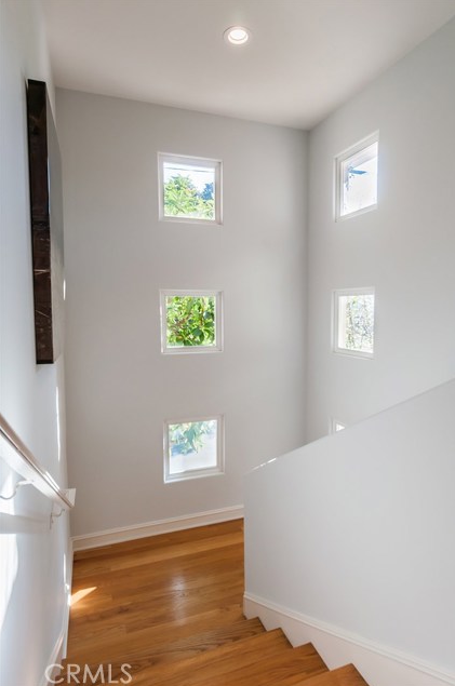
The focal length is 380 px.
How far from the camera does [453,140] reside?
242cm

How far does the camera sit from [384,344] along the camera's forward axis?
3057 mm

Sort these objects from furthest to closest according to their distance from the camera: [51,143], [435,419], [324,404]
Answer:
1. [324,404]
2. [51,143]
3. [435,419]

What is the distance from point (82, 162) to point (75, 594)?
343cm

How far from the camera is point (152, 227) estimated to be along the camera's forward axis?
3.45m

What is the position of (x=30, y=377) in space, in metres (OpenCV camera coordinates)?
(-0.71, 0.13, 1.38)

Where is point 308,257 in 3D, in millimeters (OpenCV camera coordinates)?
(863, -908, 4050)

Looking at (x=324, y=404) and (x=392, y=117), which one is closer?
(x=392, y=117)

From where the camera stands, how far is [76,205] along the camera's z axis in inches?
126

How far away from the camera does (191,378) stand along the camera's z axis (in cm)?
370

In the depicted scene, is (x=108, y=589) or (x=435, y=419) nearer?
(x=435, y=419)

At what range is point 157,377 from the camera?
357cm

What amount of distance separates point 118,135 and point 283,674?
3.85m

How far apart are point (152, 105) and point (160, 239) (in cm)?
115

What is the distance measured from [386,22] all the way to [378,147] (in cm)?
80

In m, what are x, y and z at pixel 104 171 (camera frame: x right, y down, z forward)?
(-1.05, -1.47, 3.26)

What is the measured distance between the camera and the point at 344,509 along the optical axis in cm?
160

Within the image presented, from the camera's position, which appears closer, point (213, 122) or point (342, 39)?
point (342, 39)

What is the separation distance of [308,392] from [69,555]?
2.69 m

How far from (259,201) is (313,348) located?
1.60 meters

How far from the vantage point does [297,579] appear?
1999 mm

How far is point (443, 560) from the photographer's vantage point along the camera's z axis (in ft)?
3.90

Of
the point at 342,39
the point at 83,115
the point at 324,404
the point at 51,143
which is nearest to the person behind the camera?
the point at 51,143
